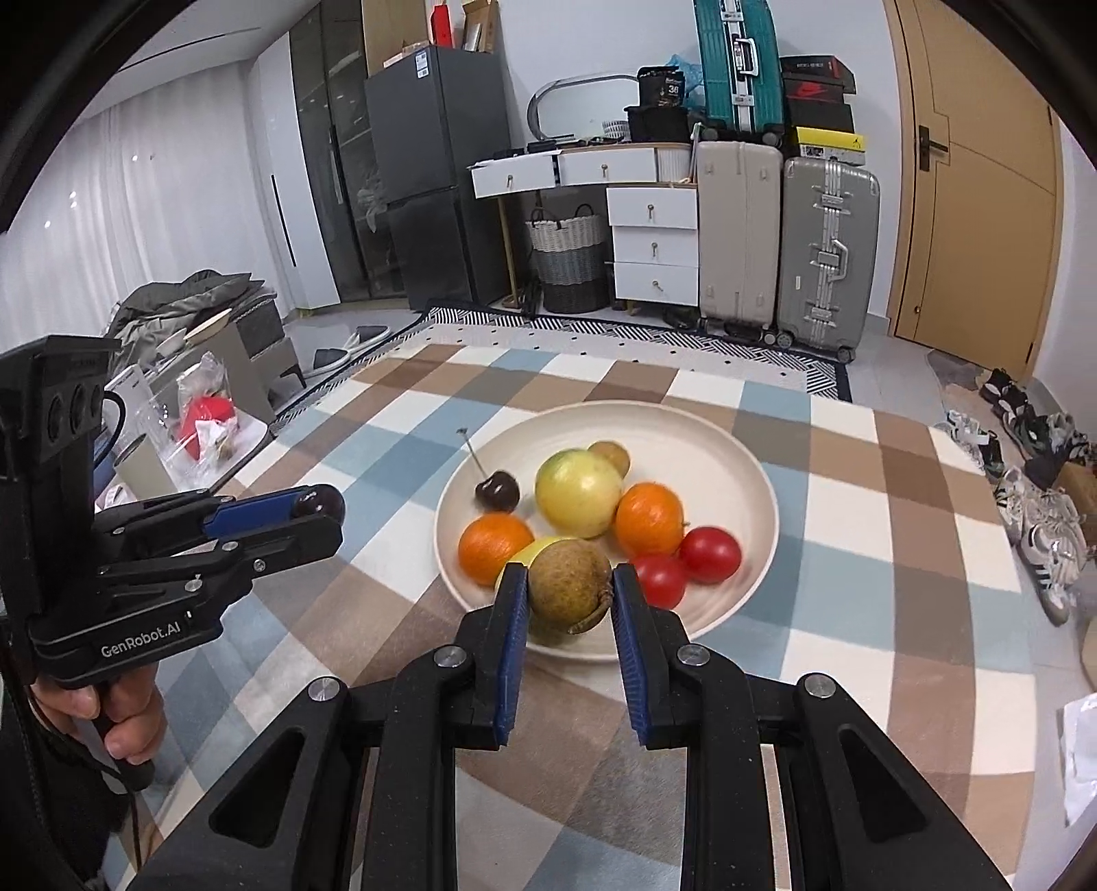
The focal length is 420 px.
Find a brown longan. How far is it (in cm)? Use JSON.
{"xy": [570, 584], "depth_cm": 11.8}
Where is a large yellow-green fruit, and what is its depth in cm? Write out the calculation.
Location: (578, 491)
Opposite edges: (534, 486), (620, 499)
Apparent size = sqrt((620 - 534)^2 + (499 - 486)^2) = 87 px
Real size: about 5.1 cm
Distance from the camera = focal length * real size / apparent size = 420 * 5.1 / 87 = 24.6 cm
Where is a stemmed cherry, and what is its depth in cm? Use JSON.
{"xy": [496, 491], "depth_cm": 27.7}
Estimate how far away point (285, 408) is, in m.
1.574
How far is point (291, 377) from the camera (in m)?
1.792
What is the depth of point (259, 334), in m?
1.446
